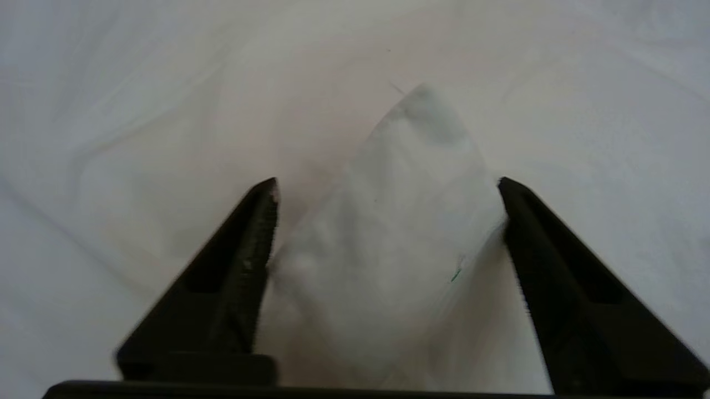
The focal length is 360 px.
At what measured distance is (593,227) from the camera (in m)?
0.156

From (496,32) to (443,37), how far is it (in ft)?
0.088

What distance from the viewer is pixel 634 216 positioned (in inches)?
6.18

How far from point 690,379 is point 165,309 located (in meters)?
0.095

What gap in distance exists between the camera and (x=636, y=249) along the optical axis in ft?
0.507

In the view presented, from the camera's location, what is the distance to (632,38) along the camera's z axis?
162 millimetres

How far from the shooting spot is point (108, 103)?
172 mm

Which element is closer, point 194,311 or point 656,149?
point 194,311

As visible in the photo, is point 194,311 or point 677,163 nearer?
point 194,311

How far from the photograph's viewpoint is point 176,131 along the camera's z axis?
164 mm

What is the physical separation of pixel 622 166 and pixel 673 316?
2.58 inches

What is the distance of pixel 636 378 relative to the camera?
60mm

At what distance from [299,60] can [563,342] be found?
0.153 m

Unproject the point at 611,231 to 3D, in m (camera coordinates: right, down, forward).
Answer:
(0.111, 0.012, 0.156)

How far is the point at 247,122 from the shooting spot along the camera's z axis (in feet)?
0.525

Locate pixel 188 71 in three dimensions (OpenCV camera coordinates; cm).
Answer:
(-8.1, -6.4, 17.3)

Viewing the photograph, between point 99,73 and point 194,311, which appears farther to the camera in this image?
point 99,73

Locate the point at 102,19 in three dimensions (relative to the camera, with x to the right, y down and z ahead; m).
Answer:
(-0.133, -0.098, 0.186)

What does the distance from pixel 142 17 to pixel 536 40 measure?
200 millimetres

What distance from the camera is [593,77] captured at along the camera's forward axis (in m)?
0.170

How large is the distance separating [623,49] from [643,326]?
0.500 feet
